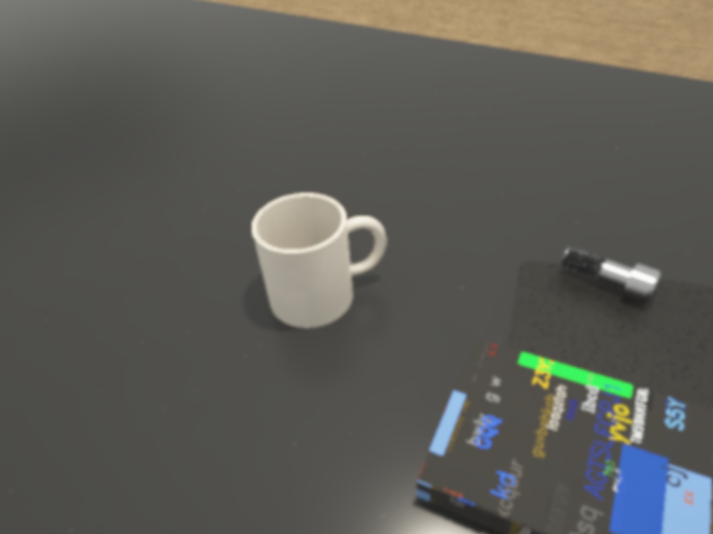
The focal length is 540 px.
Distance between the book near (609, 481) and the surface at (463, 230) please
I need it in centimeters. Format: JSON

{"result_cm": 29.7}

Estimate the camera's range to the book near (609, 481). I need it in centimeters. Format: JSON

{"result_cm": 35.3}

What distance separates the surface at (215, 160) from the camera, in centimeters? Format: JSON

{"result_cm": 72.5}

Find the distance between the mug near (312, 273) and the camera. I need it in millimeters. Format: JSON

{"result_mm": 451}

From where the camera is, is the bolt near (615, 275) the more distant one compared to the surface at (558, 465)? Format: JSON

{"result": true}

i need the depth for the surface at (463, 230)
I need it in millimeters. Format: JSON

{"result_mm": 586}

